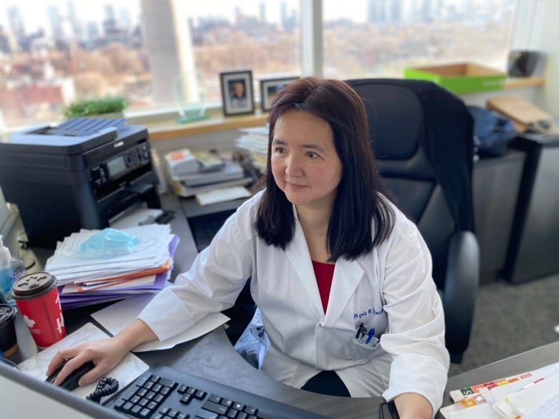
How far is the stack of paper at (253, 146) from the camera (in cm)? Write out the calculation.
Endpoints: (262, 126), (262, 173)
True span ≈ 19.2 cm
Span in the image = 173 - 126 = 47 px
Focal length ≈ 430 px
Depth = focal length × true span / span in the image = 430 × 19.2 / 47 = 175.7 cm
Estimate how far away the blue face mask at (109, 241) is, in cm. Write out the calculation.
Endpoints: (80, 244), (139, 243)
True span ≈ 14.7 cm
Span in the image = √((139 - 80)² + (244 - 243)²) = 59 px
Depth = focal length × true span / span in the image = 430 × 14.7 / 59 = 107.1 cm
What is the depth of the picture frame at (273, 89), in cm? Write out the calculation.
Endpoints: (295, 76), (263, 112)
True span ≈ 23.1 cm
Span in the image = √((295 - 263)² + (112 - 76)²) = 48 px
Depth = focal length × true span / span in the image = 430 × 23.1 / 48 = 206.9 cm
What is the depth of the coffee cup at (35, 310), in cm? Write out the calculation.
Endpoints: (27, 274), (59, 340)
True span ≈ 14.6 cm
Span in the image = √((59 - 27)² + (340 - 274)²) = 73 px
Depth = focal length × true span / span in the image = 430 × 14.6 / 73 = 86.0 cm
